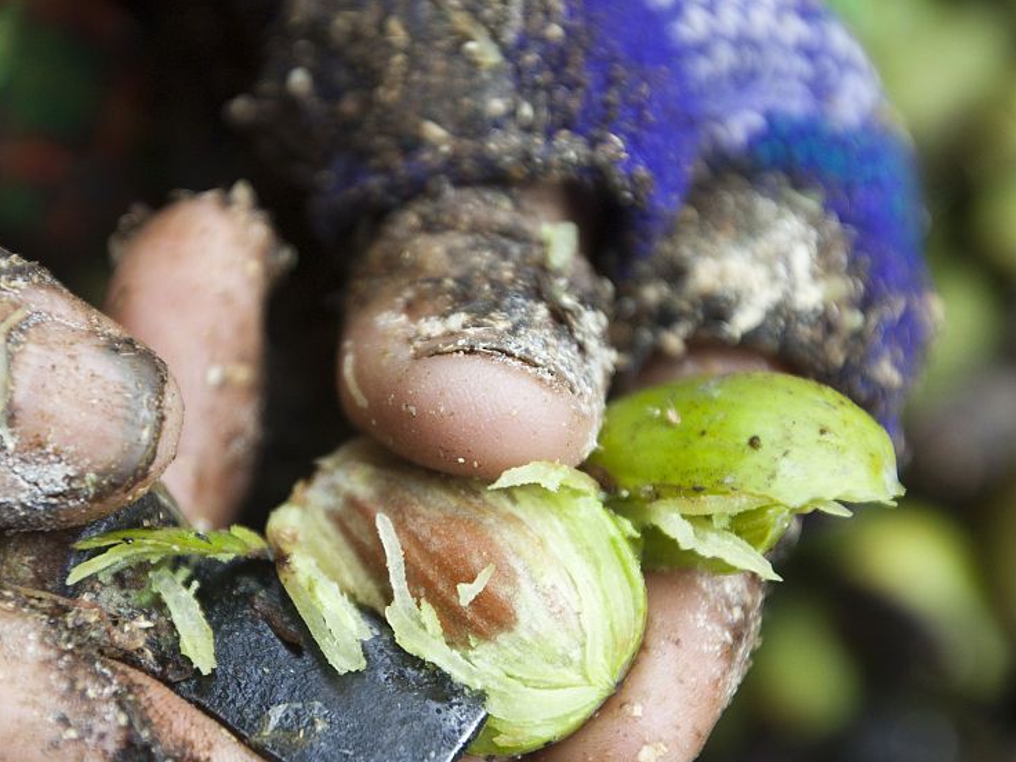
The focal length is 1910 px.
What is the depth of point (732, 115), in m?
0.195
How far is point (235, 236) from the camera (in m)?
0.183
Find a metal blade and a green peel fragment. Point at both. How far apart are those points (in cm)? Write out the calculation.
Metal blade: at (316, 700), depth ~ 15.7 cm
Green peel fragment: at (739, 465), depth ~ 16.7 cm
Offset across the image ~ 4.1 cm
Depth offset = 16.7 - 15.7 = 1.0 cm
Straight-line distance = sqrt(offset across the image**2 + depth offset**2) = sqrt(4.1**2 + 1.0**2) = 4.2 cm
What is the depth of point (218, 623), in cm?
16.0
